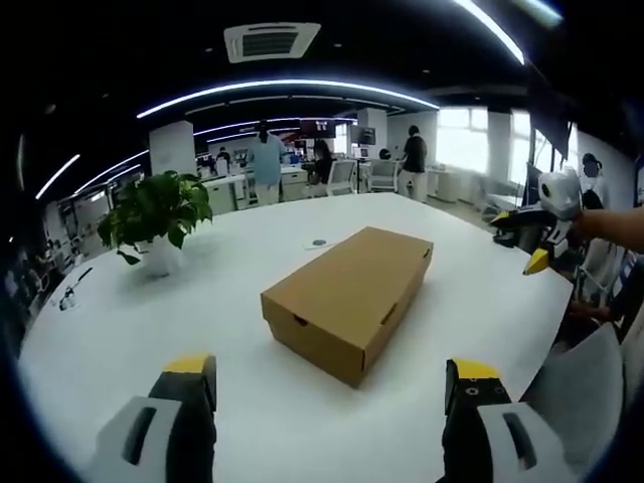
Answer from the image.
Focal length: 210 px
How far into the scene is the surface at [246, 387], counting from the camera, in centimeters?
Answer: Depth: 23 cm.
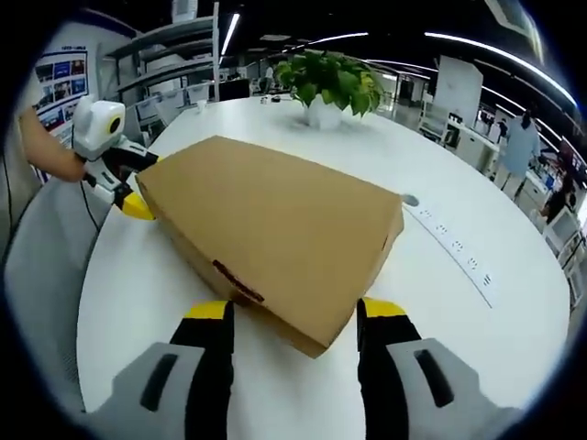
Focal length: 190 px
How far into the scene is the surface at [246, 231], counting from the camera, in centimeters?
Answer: Depth: 13 cm.
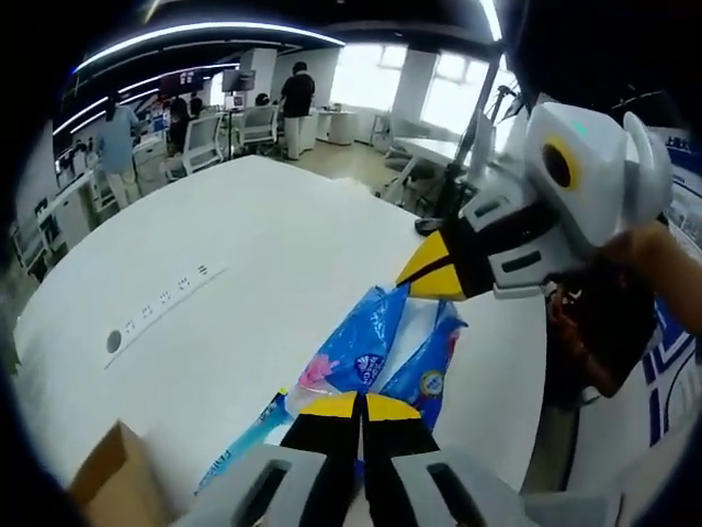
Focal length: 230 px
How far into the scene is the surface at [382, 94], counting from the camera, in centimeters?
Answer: Depth: 311 cm.
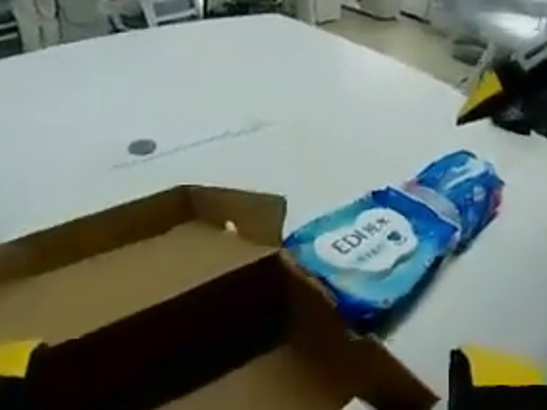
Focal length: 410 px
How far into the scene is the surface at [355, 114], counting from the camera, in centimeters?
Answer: Depth: 67 cm.
